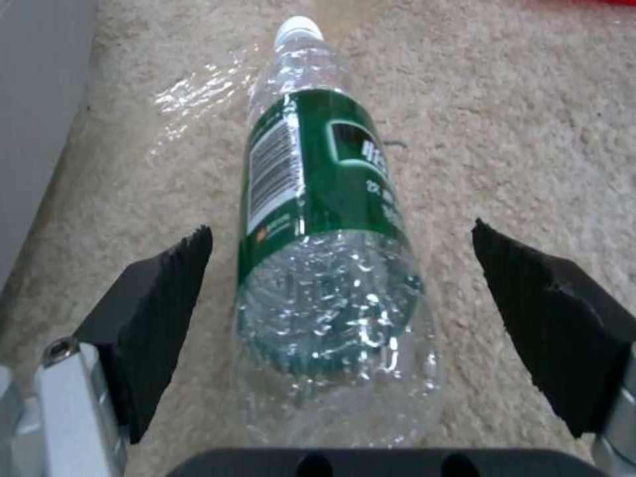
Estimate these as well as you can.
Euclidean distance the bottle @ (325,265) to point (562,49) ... 272 mm
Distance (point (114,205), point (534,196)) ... 231 mm
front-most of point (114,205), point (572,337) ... Point (572,337)
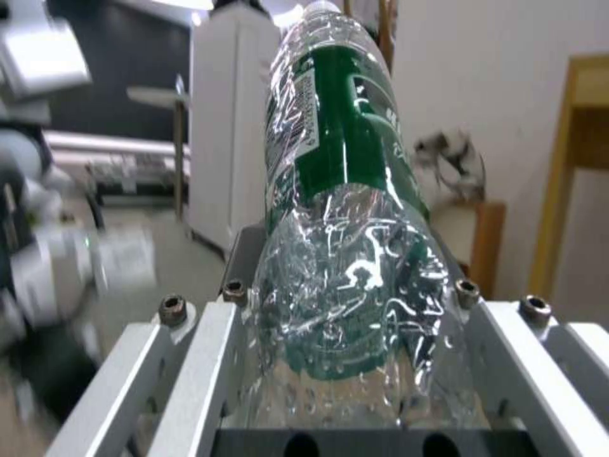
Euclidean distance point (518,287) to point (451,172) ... 615 mm
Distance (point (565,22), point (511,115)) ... 305 mm
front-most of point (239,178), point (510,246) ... Point (510,246)
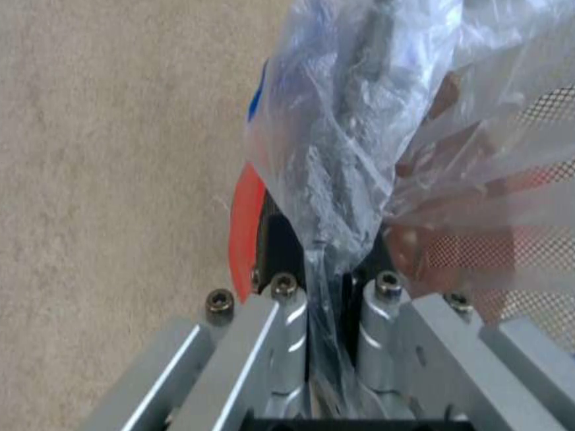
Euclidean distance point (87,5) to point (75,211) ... 183 mm
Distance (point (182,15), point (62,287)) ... 284 mm
